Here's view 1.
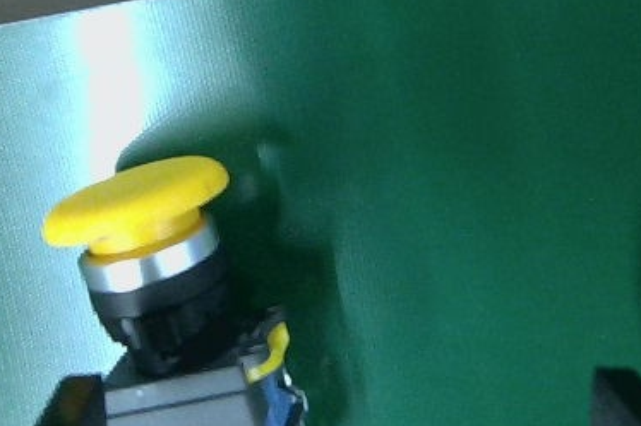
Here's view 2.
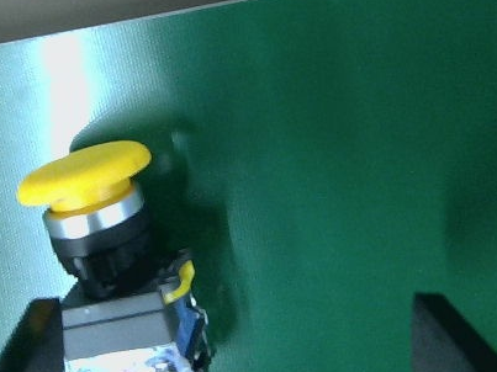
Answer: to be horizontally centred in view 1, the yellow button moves right.
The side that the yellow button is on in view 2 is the left.
